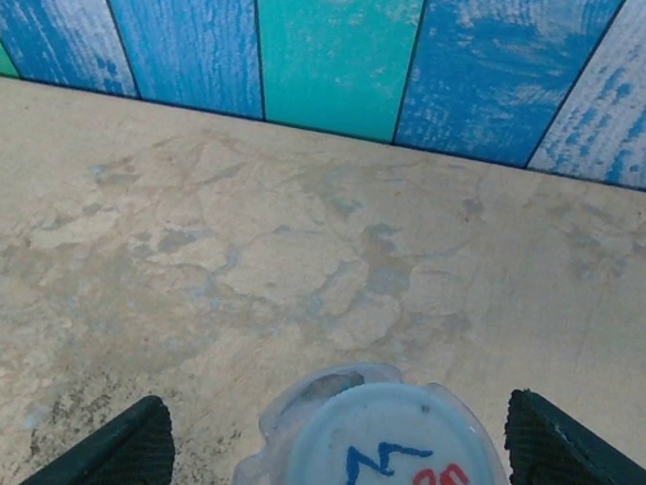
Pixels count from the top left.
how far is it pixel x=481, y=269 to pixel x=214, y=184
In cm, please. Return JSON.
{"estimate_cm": 17}

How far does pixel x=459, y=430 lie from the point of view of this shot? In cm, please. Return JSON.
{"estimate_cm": 8}

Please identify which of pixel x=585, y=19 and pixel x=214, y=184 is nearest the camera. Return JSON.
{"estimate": "pixel x=585, y=19"}

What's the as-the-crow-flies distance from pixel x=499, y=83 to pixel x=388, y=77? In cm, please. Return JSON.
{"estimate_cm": 7}

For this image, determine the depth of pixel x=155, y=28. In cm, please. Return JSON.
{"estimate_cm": 32}

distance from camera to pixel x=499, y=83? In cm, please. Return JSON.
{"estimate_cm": 30}

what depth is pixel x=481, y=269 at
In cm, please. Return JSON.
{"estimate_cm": 30}

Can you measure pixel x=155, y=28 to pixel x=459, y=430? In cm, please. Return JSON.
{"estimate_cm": 32}

